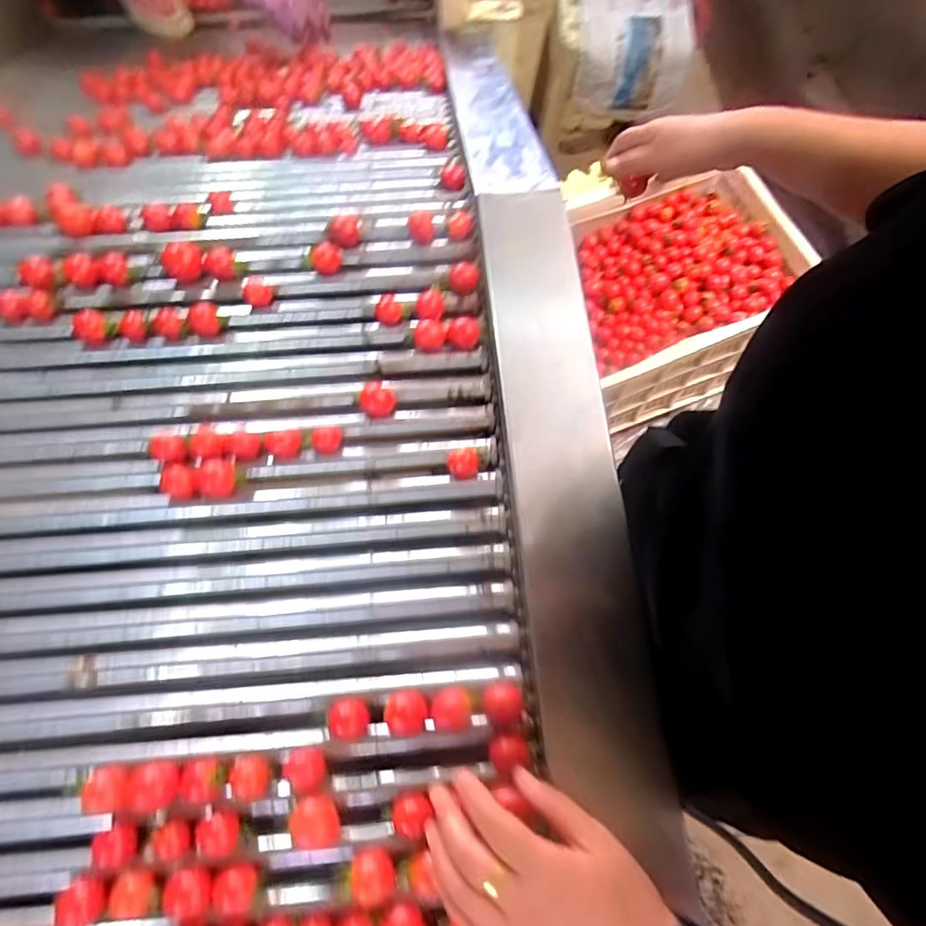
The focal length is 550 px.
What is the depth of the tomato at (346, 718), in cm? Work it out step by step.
Edges: (326, 718), (370, 718)
Real size ~ 3.2 cm
Apparent size = 370 - 326 = 44 px
Distance from the camera = focal length * real size / apparent size = 550 * 3.2 / 44 = 40.0 cm
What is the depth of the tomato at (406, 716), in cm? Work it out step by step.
Edges: (406, 689), (406, 736)
Real size ~ 3.5 cm
Apparent size = 736 - 689 = 47 px
Distance from the camera = focal length * real size / apparent size = 550 * 3.5 / 47 = 41.0 cm
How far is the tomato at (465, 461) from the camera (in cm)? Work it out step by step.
Edges: (446, 463), (479, 463)
Real size ~ 2.8 cm
Apparent size = 479 - 446 = 33 px
Distance from the camera = focal length * real size / apparent size = 550 * 2.8 / 33 = 46.7 cm
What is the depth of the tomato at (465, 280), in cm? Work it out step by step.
Edges: (463, 261), (463, 294)
Real size ~ 3.2 cm
Apparent size = 294 - 261 = 33 px
Distance from the camera = focal length * real size / apparent size = 550 * 3.2 / 33 = 53.3 cm
